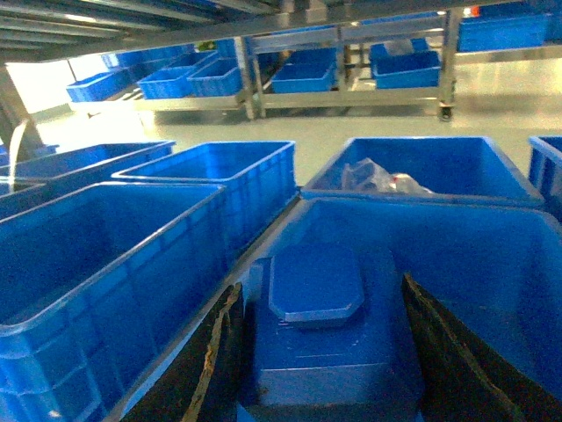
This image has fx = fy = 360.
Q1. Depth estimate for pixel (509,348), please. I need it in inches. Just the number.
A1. 17.4

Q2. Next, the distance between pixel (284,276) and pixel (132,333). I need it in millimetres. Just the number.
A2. 414

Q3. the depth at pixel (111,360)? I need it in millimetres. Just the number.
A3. 397

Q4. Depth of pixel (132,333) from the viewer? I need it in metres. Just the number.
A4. 0.429

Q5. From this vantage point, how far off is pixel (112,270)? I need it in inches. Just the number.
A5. 15.6

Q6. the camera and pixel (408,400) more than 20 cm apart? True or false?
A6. False

